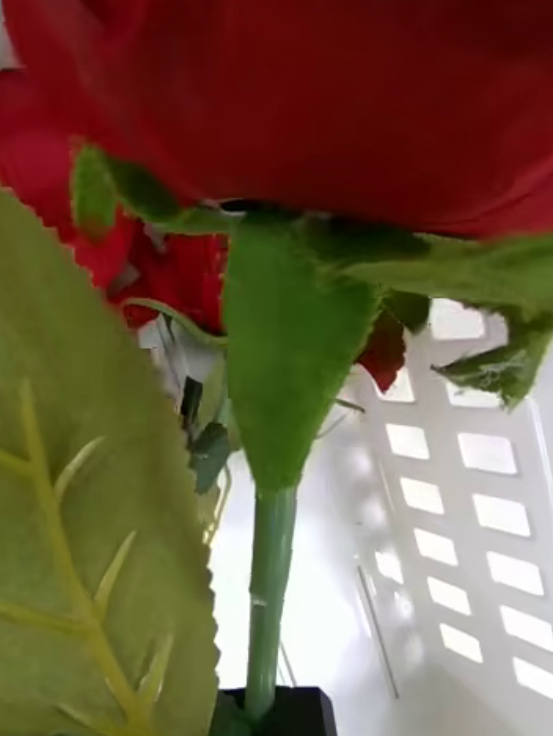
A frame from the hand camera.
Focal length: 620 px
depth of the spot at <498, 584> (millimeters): 247
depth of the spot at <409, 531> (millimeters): 275
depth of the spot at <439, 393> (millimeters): 233
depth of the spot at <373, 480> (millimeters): 276
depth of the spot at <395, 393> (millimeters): 252
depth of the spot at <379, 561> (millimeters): 279
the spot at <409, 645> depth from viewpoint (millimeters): 288
